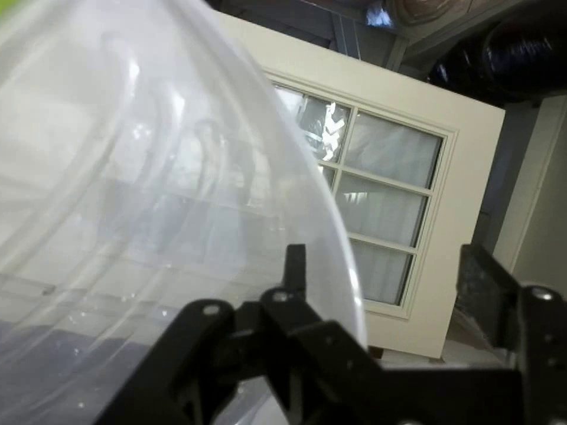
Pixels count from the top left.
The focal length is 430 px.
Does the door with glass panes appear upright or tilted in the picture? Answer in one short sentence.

The door appears tilted in the picture.

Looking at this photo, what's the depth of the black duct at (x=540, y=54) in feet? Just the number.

4.7

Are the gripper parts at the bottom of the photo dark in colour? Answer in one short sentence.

Yes, the gripper parts are black.

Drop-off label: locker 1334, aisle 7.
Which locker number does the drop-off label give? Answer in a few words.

Locker 1334

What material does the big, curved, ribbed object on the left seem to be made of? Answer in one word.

Plastic

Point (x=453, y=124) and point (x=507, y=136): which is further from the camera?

point (x=507, y=136)

